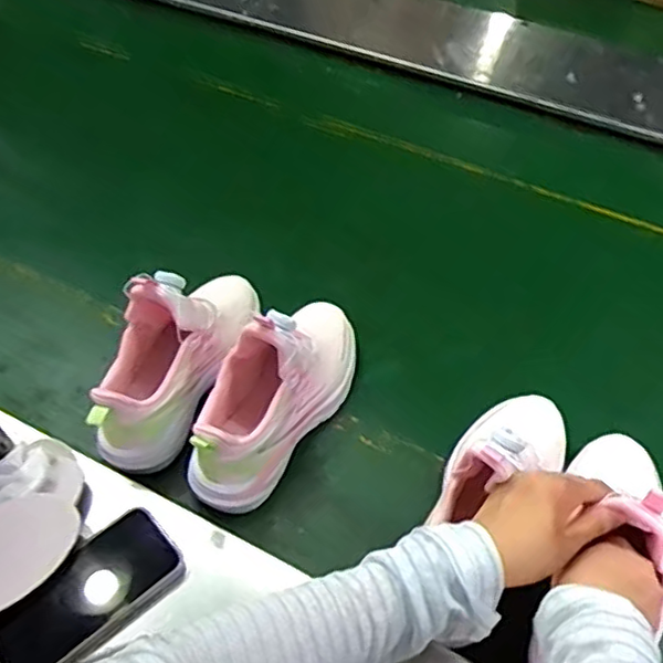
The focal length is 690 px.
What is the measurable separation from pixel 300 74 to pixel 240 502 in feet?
2.520

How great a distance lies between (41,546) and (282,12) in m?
1.028

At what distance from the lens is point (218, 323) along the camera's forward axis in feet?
2.312

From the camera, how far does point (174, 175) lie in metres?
1.007

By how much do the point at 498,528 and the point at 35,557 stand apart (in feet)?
1.188

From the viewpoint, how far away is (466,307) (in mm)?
864

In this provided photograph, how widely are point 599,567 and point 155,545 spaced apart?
0.353 meters

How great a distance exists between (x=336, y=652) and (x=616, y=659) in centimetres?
16.9

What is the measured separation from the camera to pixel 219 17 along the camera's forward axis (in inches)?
48.84

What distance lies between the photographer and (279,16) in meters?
1.256

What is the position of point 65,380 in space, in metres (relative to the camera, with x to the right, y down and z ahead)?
(-0.292, 0.054, 0.766)

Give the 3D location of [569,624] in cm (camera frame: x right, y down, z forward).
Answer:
(15.2, 18.7, 43.9)

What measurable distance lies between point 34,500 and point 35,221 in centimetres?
43.6

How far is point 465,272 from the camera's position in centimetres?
84.9

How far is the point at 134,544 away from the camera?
584 mm

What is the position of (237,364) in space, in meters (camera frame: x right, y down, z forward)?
(-0.087, 0.030, 0.638)

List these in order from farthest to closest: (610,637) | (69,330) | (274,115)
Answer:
(274,115)
(69,330)
(610,637)

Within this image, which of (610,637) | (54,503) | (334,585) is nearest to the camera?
(610,637)

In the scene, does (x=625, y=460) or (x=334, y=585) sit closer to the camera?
(x=334, y=585)

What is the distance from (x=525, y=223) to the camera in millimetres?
841

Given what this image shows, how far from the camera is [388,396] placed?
34.33 inches

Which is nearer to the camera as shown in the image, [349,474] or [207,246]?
[349,474]

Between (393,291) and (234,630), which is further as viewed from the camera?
(393,291)
